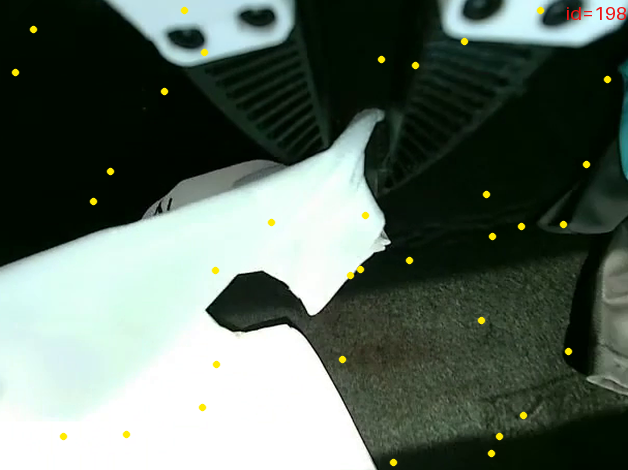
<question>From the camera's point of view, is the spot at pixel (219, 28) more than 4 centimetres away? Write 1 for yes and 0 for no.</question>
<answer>1</answer>
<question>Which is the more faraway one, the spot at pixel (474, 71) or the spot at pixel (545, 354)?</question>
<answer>The spot at pixel (545, 354)</answer>
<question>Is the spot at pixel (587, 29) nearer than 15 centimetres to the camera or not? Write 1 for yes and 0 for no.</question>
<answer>1</answer>
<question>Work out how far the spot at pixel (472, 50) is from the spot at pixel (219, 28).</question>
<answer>Roughly 4.2 centimetres</answer>
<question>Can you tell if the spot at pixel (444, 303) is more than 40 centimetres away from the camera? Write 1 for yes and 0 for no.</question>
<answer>0</answer>
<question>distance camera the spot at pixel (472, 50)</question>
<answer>Roughly 8.2 centimetres</answer>
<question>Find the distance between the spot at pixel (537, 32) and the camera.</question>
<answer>Roughly 7.3 centimetres</answer>
